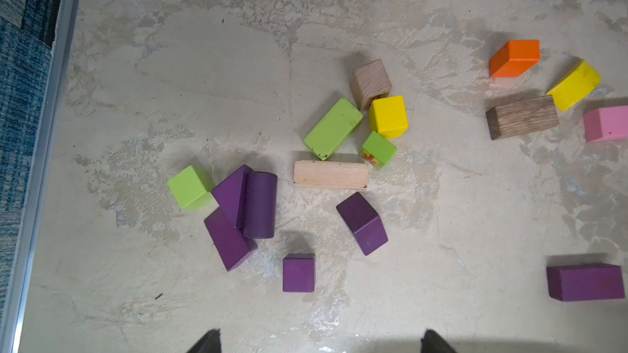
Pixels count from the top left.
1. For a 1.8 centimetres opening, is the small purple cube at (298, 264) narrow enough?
No
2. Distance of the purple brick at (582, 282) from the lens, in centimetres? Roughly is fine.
About 23 centimetres
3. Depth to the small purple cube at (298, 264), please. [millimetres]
About 226 millimetres
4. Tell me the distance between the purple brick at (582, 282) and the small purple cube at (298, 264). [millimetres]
About 271 millimetres
